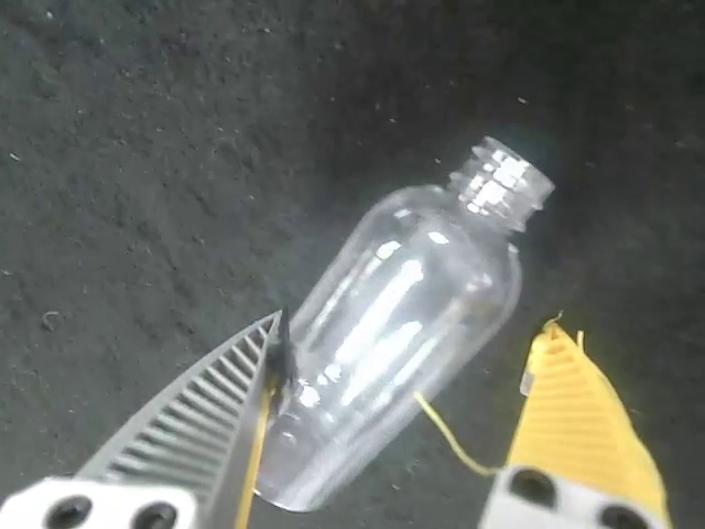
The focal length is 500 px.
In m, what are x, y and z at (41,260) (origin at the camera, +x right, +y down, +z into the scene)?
(-0.123, 0.001, 0.207)

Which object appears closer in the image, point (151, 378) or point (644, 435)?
point (644, 435)

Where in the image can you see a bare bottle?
[423,270]

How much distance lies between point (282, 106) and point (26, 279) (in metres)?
0.137

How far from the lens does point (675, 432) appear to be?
0.170m

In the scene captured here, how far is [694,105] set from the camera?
0.447ft

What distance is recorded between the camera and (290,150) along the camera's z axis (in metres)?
0.167

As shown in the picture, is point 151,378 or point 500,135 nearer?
point 500,135

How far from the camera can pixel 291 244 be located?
17.9 cm

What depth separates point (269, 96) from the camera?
162 millimetres

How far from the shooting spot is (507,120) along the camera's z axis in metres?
0.148

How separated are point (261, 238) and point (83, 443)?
14.9 centimetres

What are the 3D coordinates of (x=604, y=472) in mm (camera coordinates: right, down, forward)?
(43, 35, 82)

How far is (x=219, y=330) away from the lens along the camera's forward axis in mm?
199

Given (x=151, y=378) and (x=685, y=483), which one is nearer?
(x=685, y=483)

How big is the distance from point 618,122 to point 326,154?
86mm

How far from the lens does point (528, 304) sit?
0.545ft

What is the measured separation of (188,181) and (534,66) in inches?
4.65
